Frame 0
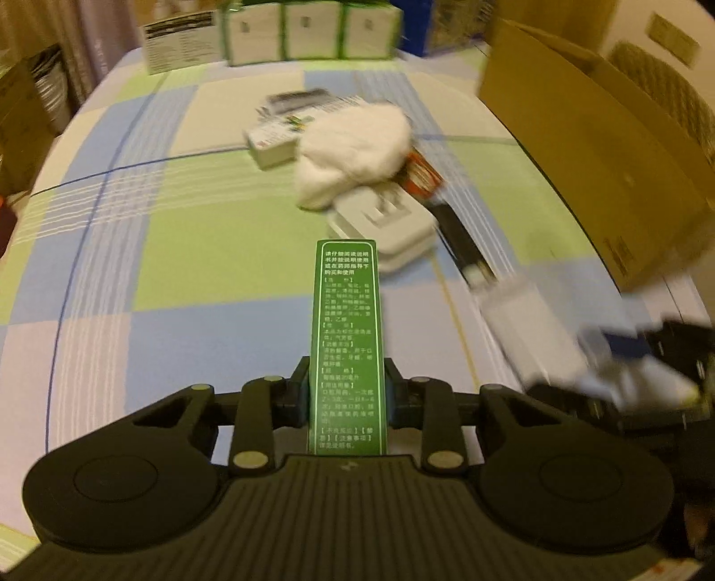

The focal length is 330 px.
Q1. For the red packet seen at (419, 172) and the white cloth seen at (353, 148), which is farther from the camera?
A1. The red packet.

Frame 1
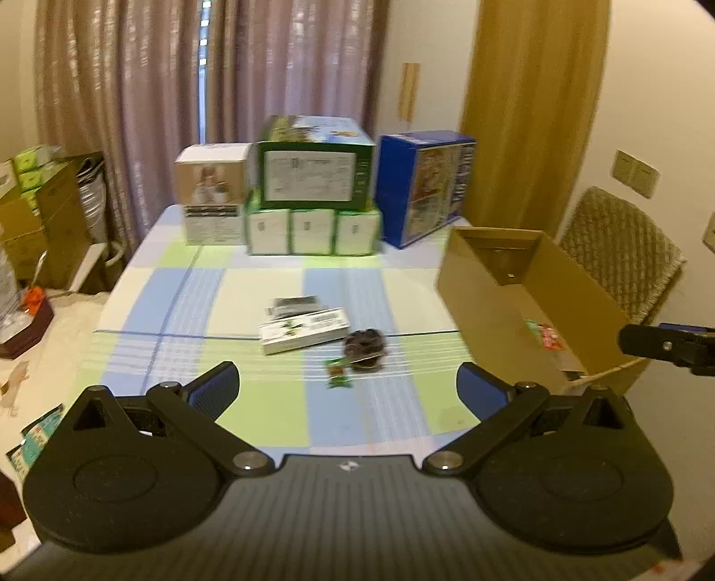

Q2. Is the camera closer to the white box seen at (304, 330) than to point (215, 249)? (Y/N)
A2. Y.

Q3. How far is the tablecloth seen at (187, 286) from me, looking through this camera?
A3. 54.5 cm.

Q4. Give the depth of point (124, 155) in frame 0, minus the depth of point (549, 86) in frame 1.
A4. -42.1 cm.

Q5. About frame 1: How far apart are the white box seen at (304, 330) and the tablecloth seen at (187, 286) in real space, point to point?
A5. 24.5 cm.

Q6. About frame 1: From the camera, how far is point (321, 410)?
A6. 39.2 cm.

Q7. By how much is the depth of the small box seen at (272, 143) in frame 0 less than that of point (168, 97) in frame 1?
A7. 93.3 cm.

